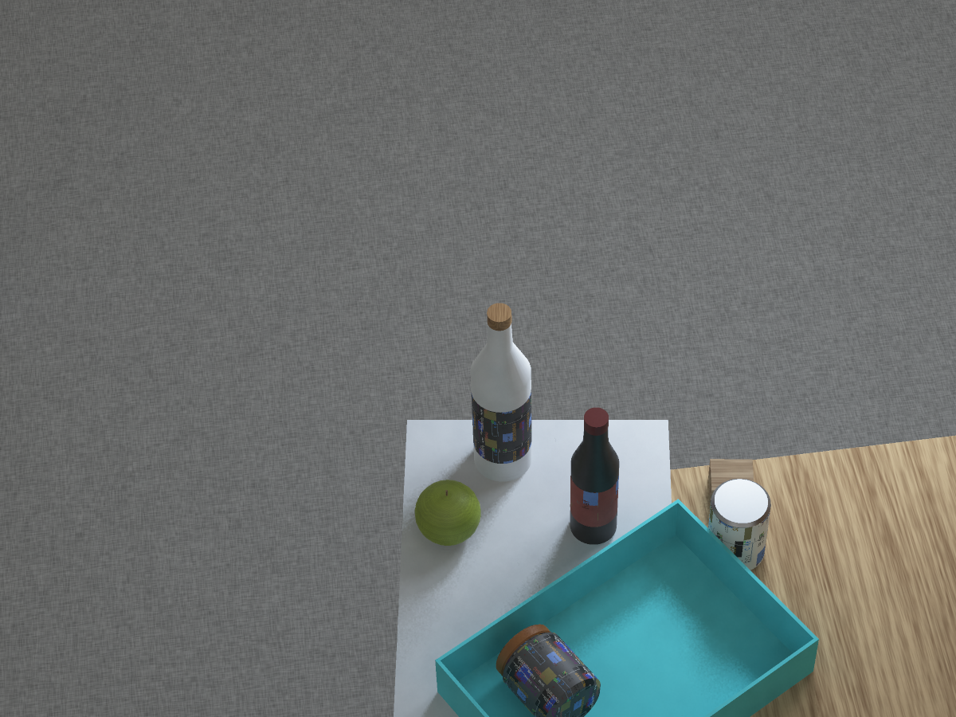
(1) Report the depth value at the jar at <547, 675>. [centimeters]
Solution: 275
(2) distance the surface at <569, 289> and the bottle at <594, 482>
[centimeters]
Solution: 153
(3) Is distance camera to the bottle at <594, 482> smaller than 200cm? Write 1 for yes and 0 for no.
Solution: 0
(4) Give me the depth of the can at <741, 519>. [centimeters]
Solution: 285
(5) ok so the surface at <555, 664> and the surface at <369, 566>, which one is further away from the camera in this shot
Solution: surface at <369, 566>
